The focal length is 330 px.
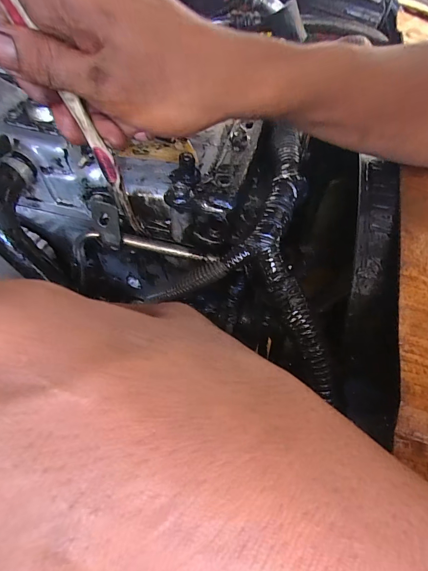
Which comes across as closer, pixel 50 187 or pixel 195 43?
pixel 195 43

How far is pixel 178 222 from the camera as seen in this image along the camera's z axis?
253 mm

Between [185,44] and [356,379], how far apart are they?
22.3 centimetres

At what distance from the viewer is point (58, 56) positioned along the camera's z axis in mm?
180

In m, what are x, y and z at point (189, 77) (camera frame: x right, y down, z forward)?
(-0.012, -0.109, 0.175)

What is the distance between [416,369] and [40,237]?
32.3cm

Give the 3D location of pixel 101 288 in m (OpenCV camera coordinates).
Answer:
(-0.118, 0.004, 0.362)

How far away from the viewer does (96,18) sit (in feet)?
0.537

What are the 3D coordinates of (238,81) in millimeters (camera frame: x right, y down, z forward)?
(14, -110, 179)

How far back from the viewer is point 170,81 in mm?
175

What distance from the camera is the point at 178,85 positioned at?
6.96 inches

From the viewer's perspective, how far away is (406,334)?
0.571ft

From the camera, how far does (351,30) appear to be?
18.01 inches

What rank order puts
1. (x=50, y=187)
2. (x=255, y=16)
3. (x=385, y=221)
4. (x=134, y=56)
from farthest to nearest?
(x=255, y=16) > (x=50, y=187) > (x=385, y=221) > (x=134, y=56)

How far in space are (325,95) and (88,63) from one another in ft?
0.441

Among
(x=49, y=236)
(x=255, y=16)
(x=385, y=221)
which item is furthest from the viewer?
(x=255, y=16)

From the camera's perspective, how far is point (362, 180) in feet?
0.870

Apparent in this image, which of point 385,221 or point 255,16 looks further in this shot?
point 255,16

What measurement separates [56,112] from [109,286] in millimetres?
184

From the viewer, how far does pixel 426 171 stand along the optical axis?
0.262 meters

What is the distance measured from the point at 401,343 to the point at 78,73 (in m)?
0.222

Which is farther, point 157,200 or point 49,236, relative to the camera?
point 49,236

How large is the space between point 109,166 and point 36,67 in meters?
0.067
